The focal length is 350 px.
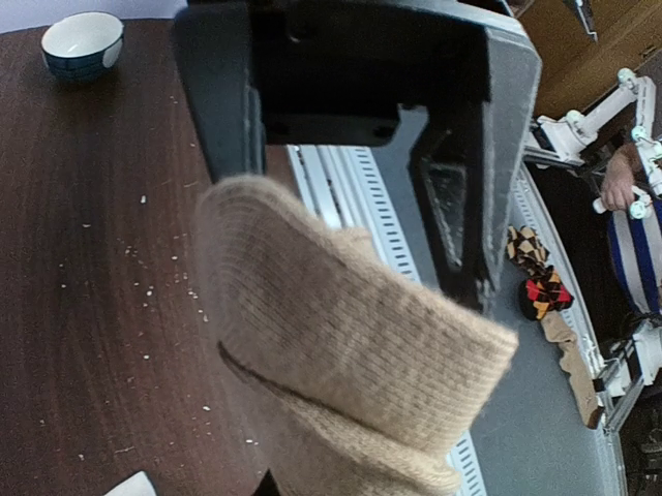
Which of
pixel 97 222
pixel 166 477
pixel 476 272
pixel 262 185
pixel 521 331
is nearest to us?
pixel 262 185

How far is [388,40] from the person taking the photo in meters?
0.08

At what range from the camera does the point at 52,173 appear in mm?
288

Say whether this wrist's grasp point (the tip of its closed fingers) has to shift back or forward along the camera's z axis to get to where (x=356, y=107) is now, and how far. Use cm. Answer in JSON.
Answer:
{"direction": "forward", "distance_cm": 2.1}

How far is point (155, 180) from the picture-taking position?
342 millimetres

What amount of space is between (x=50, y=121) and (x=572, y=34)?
9.620 feet

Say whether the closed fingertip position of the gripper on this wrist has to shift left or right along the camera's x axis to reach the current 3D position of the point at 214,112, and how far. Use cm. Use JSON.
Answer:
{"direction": "left", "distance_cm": 2.8}

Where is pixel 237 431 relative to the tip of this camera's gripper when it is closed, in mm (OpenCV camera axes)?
(-97, 107, 195)

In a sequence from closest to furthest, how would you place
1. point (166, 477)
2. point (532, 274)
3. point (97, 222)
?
1. point (166, 477)
2. point (97, 222)
3. point (532, 274)

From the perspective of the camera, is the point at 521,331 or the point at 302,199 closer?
the point at 302,199

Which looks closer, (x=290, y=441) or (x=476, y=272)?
(x=290, y=441)

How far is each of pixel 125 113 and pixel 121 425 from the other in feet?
1.17

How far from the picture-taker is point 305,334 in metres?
0.06

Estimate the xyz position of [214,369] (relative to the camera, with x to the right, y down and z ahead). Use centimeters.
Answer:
(-11.8, 10.4, 30.2)

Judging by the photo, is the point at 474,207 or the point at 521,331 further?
the point at 521,331

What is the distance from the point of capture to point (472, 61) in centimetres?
8.2

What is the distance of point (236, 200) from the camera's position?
6.0 centimetres

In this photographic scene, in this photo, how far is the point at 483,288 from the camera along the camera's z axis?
8.2cm

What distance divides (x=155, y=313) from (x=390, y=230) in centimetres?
30.1

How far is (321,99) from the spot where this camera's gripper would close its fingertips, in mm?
109

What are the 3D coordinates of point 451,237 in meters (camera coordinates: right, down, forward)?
(0.034, -0.007, 0.103)

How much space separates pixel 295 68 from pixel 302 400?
0.303ft

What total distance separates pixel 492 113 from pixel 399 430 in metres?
0.07

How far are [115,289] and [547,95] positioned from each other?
2.91 metres

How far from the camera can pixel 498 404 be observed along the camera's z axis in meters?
0.42

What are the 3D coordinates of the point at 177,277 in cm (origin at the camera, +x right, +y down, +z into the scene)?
(-16.1, 1.8, 31.8)

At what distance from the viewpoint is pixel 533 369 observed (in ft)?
1.57
